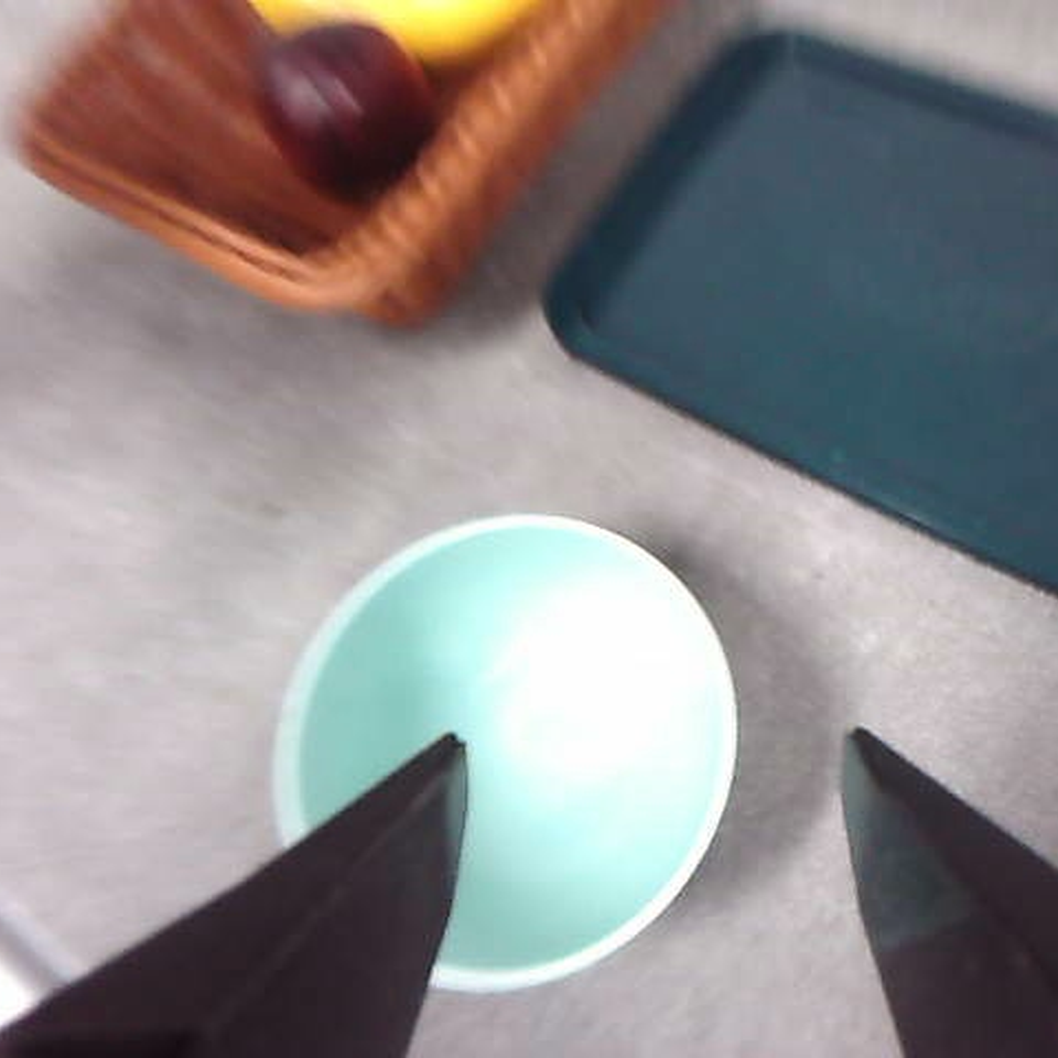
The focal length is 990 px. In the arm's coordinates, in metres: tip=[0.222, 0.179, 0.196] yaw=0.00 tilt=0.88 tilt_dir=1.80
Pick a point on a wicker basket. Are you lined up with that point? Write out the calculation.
Wicker basket: at (419, 239)
Going straight down, the gripper lands at: (812, 922)
Gap right in the image ≈ -0.106 m
Gap up in the image ≈ 0.199 m
Image right, in the arm's axes = (cos(yaw), sin(yaw)) = (cos(0.00), sin(0.00)) = (1.000, 0.000)
Image up, in the arm's axes = (-sin(yaw), cos(yaw)) = (0.000, 1.000)
Move = gap right × image right + gap up × image up = -0.106 × (1.000, 0.000) + 0.199 × (0.000, 1.000) = (-0.106, 0.199) m
New position = tip + move = (0.222, 0.179) + (-0.106, 0.199) = (0.116, 0.378) m
Distance to move = √((-0.106)² + 0.199²) = 0.225 m
Lined up (within 0.02 m)? 0.225 ≥ 0.02, so no
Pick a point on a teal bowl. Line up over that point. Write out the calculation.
Teal bowl: at (510, 737)
Going straight down, the gripper lands at: (812, 922)
Gap right in the image ≈ -0.089 m
Gap up in the image ≈ 0.053 m
Image right, in the arm's axes = (cos(yaw), sin(yaw)) = (cos(0.00), sin(0.00)) = (1.000, 0.000)
Image up, in the arm's axes = (-sin(yaw), cos(yaw)) = (0.000, 1.000)
Move = gap right × image right + gap up × image up = -0.089 × (1.000, 0.000) + 0.053 × (0.000, 1.000) = (-0.089, 0.053) m
New position = tip + move = (0.222, 0.179) + (-0.089, 0.053) = (0.133, 0.232) m
Distance to move = √((-0.089)² + 0.053²) = 0.104 m
Lined up to begin with (within 0.02 m)? 0.104 ≥ 0.02, so no
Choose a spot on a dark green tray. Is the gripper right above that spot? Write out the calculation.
Dark green tray: at (966, 329)
Going straight down, the gripper lands at: (812, 922)
Gap right in the image ≈ 0.063 m
Gap up in the image ≈ 0.182 m
Image right, in the arm's axes = (cos(yaw), sin(yaw)) = (cos(0.00), sin(0.00)) = (1.000, 0.000)
Image up, in the arm's axes = (-sin(yaw), cos(yaw)) = (0.000, 1.000)
Move = gap right × image right + gap up × image up = 0.063 × (1.000, 0.000) + 0.182 × (0.000, 1.000) = (0.063, 0.182) m
New position = tip + move = (0.222, 0.179) + (0.063, 0.182) = (0.285, 0.361) m
Distance to move = √(0.063² + 0.182²) = 0.193 m
Lined up (within 0.02 m)? 0.193 ≥ 0.02, so no
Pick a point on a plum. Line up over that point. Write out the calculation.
Plum: at (342, 100)
Going straight down, the gripper lands at: (812, 922)
Gap right in the image ≈ -0.141 m
Gap up in the image ≈ 0.266 m
Image right, in the arm's axes = (cos(yaw), sin(yaw)) = (cos(0.00), sin(0.00)) = (1.000, 0.000)
Image up, in the arm's axes = (-sin(yaw), cos(yaw)) = (0.000, 1.000)
Move = gap right × image right + gap up × image up = -0.141 × (1.000, 0.000) + 0.266 × (0.000, 1.000) = (-0.141, 0.266) m
New position = tip + move = (0.222, 0.179) + (-0.141, 0.266) = (0.081, 0.445) m
Distance to move = √((-0.141)² + 0.266²) = 0.301 m
Lined up to begin with (within 0.02 m)? 0.301 ≥ 0.02, so no
